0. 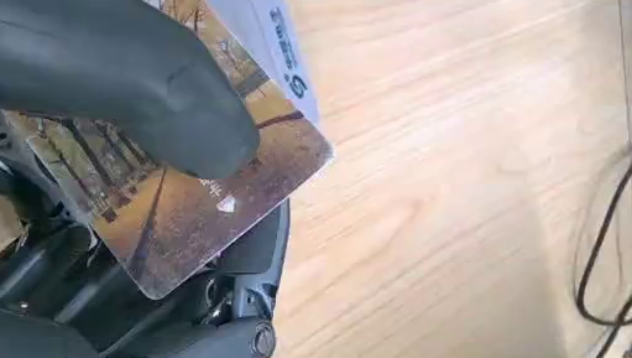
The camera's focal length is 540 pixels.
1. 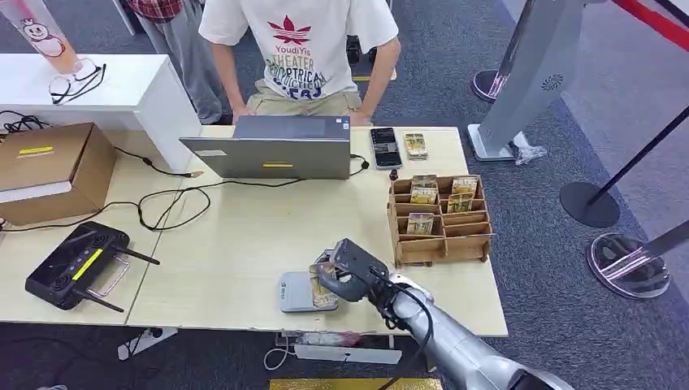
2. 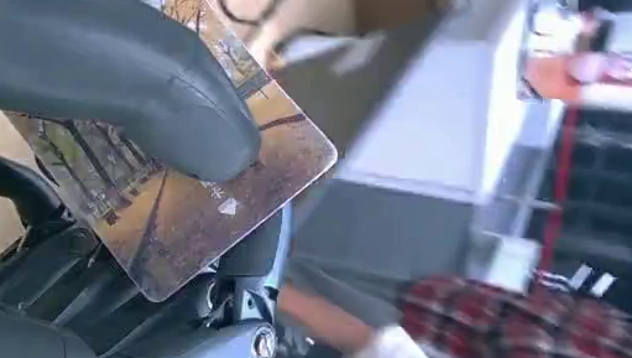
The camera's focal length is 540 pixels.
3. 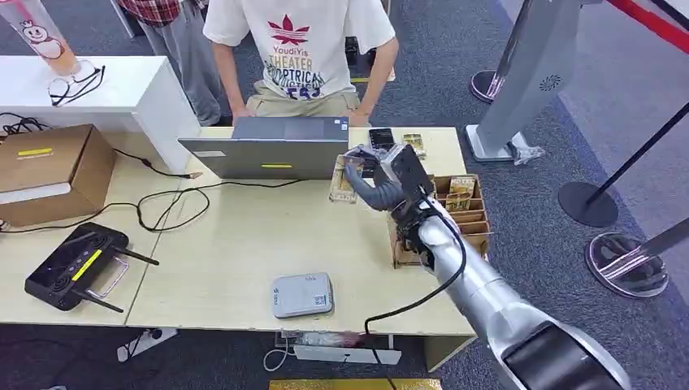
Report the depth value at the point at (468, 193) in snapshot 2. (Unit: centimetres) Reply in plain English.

The distance from the camera to the point at (468, 193) in snapshot 2 is 69.7 centimeters.

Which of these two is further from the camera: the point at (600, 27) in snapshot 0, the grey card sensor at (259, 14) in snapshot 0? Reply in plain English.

Of the point at (600, 27) in snapshot 0 and the grey card sensor at (259, 14) in snapshot 0, the one farther from the camera is the point at (600, 27) in snapshot 0.

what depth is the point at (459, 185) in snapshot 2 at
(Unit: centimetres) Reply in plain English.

The point at (459, 185) in snapshot 2 sits 69.0 centimeters from the camera.

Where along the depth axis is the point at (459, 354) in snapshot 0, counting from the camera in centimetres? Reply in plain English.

The distance from the camera to the point at (459, 354) in snapshot 0 is 35.4 centimeters.

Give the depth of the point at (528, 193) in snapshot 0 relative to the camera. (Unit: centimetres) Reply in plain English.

The camera is separated from the point at (528, 193) in snapshot 0 by 38.7 centimeters.

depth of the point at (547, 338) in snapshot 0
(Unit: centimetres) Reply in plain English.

The point at (547, 338) in snapshot 0 sits 42.5 centimeters from the camera.

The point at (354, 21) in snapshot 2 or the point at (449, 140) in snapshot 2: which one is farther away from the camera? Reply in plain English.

Between the point at (354, 21) in snapshot 2 and the point at (449, 140) in snapshot 2, the object deeper in the scene is the point at (354, 21) in snapshot 2.

